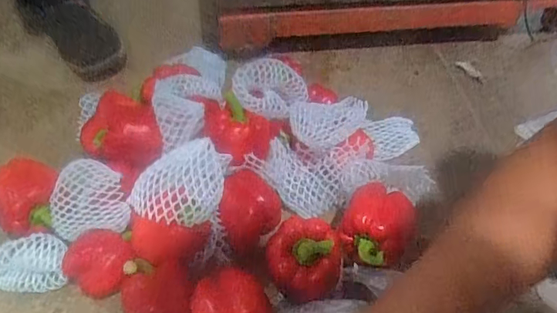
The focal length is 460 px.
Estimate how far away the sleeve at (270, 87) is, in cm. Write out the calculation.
Edges: (231, 87), (307, 87)
Physical size ≈ 11.7 cm
Apparent size = 307 − 231 = 76 px
Depth = focal length × physical size ÷ apparent size = 460 × 11.7 ÷ 76 = 70.8 cm
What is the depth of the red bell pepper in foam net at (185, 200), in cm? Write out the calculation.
Edges: (196, 138), (155, 262)
Physical size ≈ 15.9 cm
Apparent size = √((196 − 155)² + (262 − 138)²) = 131 px
Depth = focal length × physical size ÷ apparent size = 460 × 15.9 ÷ 131 = 55.8 cm
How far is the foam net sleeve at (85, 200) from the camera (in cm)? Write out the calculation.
Edges: (74, 160), (74, 240)
Physical size ≈ 10.3 cm
Apparent size = 240 − 160 = 80 px
Depth = focal length × physical size ÷ apparent size = 460 × 10.3 ÷ 80 = 59.2 cm
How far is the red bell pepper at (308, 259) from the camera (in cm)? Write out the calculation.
Edges: (298, 215), (298, 303)
Physical size ≈ 11.1 cm
Apparent size = 303 − 215 = 88 px
Depth = focal length × physical size ÷ apparent size = 460 × 11.1 ÷ 88 = 58.0 cm
